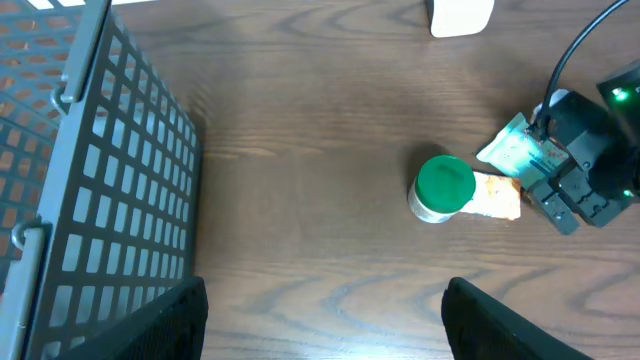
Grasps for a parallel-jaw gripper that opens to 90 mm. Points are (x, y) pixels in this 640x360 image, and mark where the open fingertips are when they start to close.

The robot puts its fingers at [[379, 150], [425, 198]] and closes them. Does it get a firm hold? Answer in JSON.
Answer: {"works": false, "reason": "finger_hits_object"}

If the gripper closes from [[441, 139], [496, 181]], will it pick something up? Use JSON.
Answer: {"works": false, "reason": "misses"}

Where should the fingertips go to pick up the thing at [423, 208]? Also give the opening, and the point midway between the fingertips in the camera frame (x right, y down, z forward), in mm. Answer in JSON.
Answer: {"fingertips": [[412, 166], [469, 212]], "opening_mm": 86, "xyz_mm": [143, 10, 395]}

